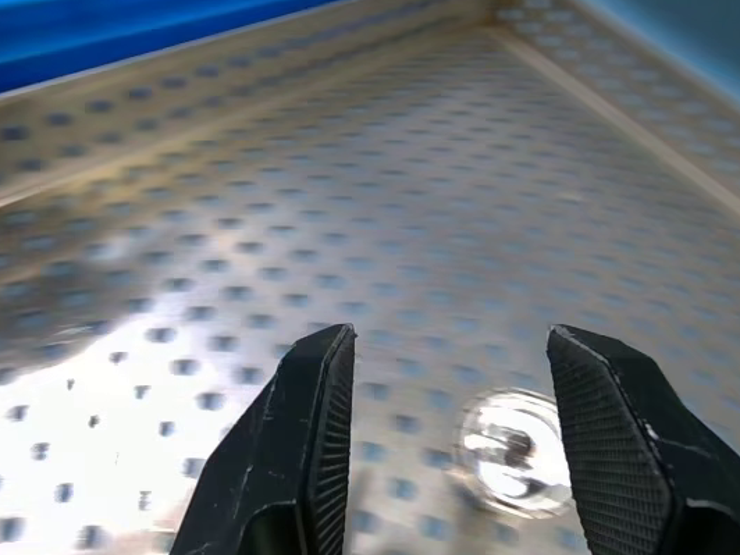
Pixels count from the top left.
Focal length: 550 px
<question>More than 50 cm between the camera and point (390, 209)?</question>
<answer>no</answer>
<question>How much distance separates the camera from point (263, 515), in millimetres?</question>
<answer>Looks like 59 mm.</answer>
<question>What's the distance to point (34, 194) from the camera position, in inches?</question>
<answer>8.2 in from the camera.</answer>
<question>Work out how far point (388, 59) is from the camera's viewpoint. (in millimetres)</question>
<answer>291 mm, roughly.</answer>
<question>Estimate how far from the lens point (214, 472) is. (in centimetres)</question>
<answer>6.5 cm, roughly.</answer>
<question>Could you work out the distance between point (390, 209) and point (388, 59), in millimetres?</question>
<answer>Around 103 mm.</answer>
